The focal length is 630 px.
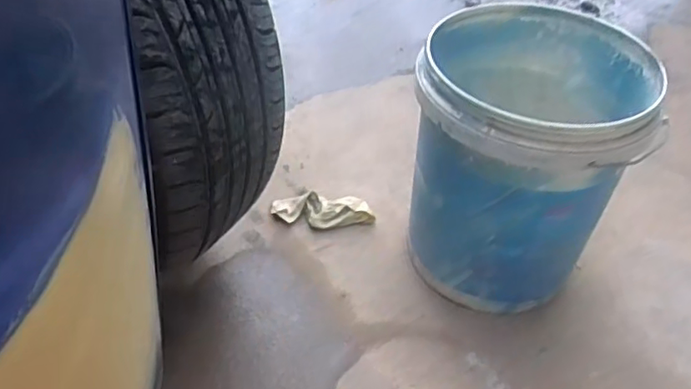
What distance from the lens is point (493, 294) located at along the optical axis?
93.2 cm

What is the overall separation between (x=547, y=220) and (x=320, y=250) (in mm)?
380

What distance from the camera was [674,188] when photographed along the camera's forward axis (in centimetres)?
133.7

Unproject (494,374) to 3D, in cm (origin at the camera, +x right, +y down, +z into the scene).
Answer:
(20.8, 25.1, 88.2)

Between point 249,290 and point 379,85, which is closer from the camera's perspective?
point 249,290

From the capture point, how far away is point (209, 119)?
654 millimetres

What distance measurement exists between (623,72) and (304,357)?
597 millimetres

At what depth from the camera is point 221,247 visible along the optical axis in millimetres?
1034

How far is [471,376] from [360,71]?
0.785m

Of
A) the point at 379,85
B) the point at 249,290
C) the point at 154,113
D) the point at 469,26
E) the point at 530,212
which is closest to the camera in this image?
the point at 154,113

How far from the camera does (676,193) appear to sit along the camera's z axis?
52.40 inches

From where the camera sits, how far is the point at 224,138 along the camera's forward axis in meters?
0.682

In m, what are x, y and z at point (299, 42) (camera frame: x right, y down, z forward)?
(-0.110, -0.362, 1.504)

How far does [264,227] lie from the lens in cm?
106.8

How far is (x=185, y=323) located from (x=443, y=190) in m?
0.415

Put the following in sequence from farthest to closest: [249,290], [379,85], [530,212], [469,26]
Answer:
1. [379,85]
2. [249,290]
3. [469,26]
4. [530,212]

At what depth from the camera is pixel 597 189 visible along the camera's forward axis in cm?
80.6

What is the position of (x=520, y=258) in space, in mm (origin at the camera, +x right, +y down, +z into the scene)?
(241, 88, 873)

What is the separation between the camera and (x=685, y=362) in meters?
0.903

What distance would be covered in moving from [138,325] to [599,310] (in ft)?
2.556

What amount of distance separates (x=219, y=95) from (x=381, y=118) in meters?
0.675

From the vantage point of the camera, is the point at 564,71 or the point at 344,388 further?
the point at 564,71

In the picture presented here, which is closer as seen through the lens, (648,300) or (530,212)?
(530,212)
